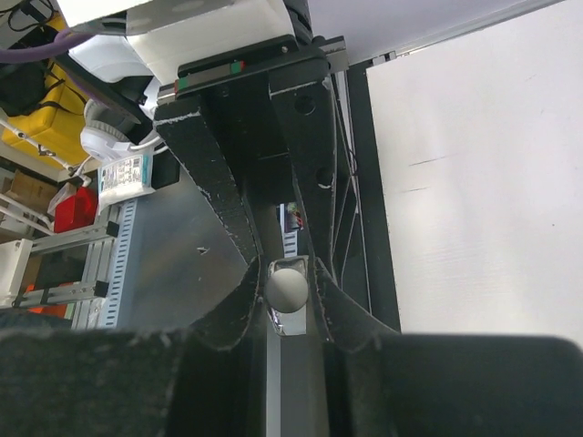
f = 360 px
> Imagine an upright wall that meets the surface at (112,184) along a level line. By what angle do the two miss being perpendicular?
18°.
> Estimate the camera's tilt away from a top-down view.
34°.
